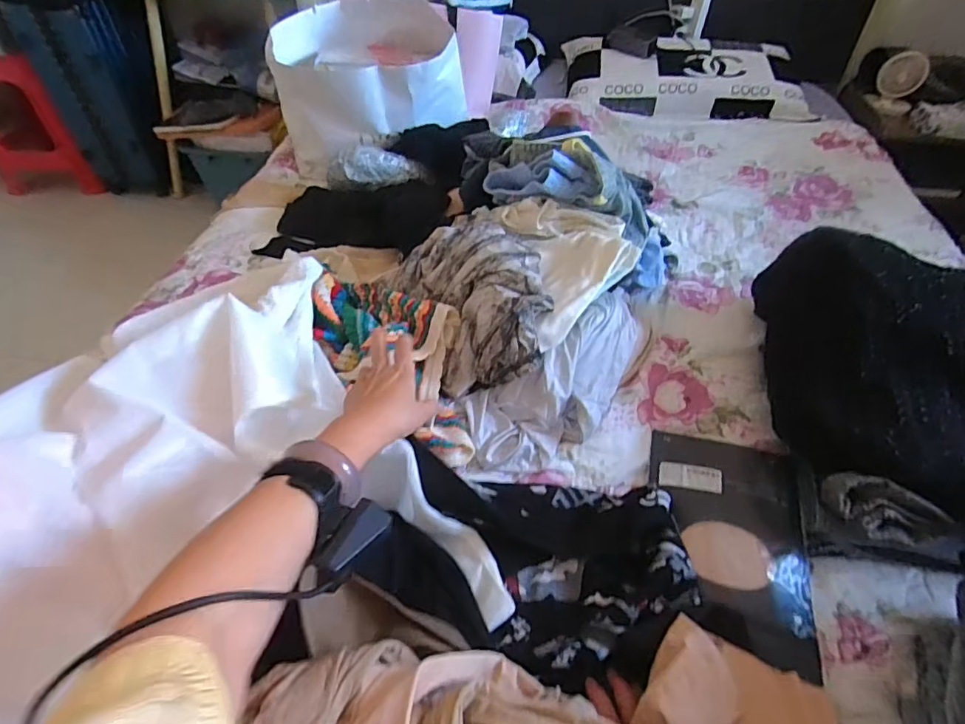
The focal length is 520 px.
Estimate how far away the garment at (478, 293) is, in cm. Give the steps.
Edge pixels: (438, 229), (519, 372)
True size ≈ 23.0 cm
Apparent size = √((519 − 438)² + (372 − 229)²) = 164 px
Distance = focal length × true size ÷ apparent size = 520 × 23.0 ÷ 164 = 72.9 cm
